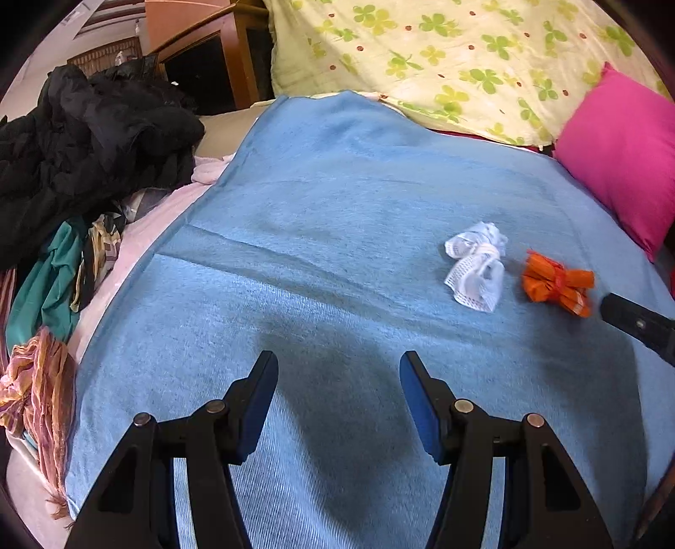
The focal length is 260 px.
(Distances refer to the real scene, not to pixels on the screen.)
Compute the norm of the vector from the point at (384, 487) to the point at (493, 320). Approx. 13.5 cm.
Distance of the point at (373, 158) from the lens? Approx. 35.9 cm.
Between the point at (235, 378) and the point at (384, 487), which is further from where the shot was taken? The point at (235, 378).
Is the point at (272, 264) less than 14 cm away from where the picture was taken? No.
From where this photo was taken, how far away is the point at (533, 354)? Approx. 13.7 cm.
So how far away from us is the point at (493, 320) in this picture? Approx. 16.2 cm.
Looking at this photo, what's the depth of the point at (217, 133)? Approx. 48.6 cm.
